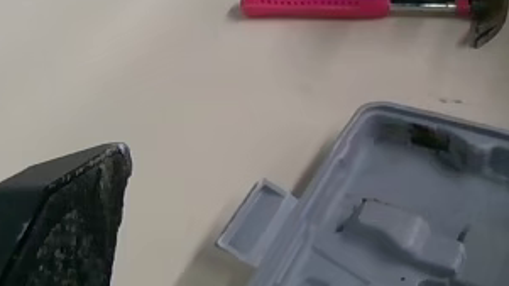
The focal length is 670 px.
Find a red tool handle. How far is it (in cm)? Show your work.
Pixel: (332, 4)
Opposite edges: (240, 2), (389, 2)
Size in the image = 389 - 240 = 149 px
True size ~ 9.8 cm
Depth = focal length * true size / size in the image = 670 * 9.8 / 149 = 44.1 cm
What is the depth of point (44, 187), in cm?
7.3
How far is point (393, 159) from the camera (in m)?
0.326
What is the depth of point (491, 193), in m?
0.304
